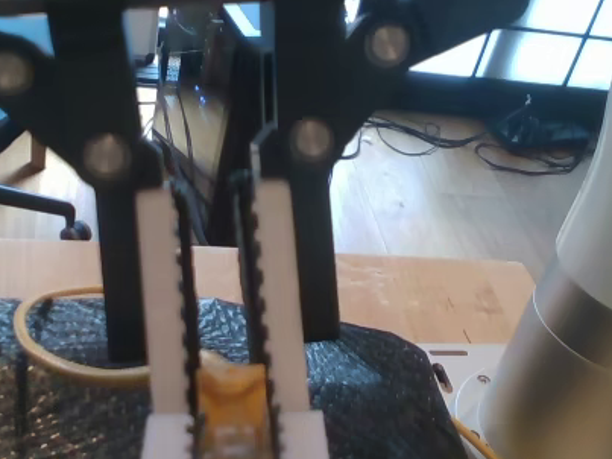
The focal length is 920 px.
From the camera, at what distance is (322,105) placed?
0.442 ft

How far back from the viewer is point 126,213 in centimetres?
13.5

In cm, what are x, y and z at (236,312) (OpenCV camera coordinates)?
(-4.1, 4.8, 54.0)

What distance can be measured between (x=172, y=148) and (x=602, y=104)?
4.501ft

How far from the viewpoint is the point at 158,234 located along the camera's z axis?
0.438 ft

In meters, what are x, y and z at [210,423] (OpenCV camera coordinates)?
(-0.013, 0.026, 0.125)

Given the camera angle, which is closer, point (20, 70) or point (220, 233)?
point (20, 70)

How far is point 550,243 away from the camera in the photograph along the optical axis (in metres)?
2.245

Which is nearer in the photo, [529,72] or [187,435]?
[187,435]

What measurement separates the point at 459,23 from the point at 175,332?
6.1cm

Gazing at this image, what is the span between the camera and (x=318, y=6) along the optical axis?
129mm

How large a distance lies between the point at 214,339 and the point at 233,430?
15.49 inches

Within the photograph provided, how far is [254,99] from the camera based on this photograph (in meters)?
1.644

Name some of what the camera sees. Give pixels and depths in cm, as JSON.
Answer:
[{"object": "plug", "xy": [228, 453], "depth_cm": 12.2}]

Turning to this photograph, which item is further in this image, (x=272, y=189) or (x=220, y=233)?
(x=220, y=233)

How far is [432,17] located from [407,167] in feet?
7.425

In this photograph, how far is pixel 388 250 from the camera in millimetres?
2087

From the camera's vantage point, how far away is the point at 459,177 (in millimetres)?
2405
